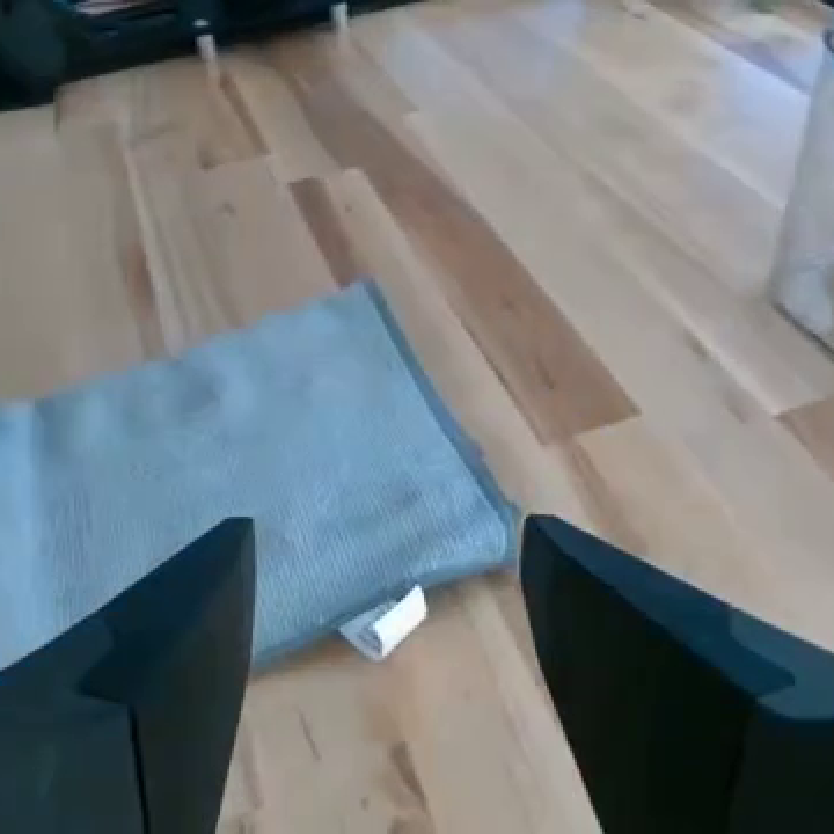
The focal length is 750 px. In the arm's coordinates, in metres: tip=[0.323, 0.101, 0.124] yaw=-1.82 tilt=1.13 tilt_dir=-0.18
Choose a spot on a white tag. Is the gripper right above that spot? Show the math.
White tag: at (385, 624)
Spot straight below the gripper: (425, 825)
Error right in the image ≈ -0.007 m
Error up in the image ≈ 0.060 m
Image right, in the arm's axes = (cos(yaw), sin(yaw)) = (cos(-1.82), sin(-1.82)) = (-0.247, -0.969)
Image up, in the arm's axes = (-sin(yaw), cos(yaw)) = (0.969, -0.247)
Move = error right · image right + error up · image up = -0.007 · (-0.247, -0.969) + 0.060 · (0.969, -0.247) = (0.060, -0.008) m
Goal = tip + move = (0.323, 0.101) + (0.060, -0.008) = (0.383, 0.093) m
Length of the move = √(0.060² + (-0.008)²) = 0.061 m
Lined up (within 0.02 m)? 0.061 ≥ 0.02, so no
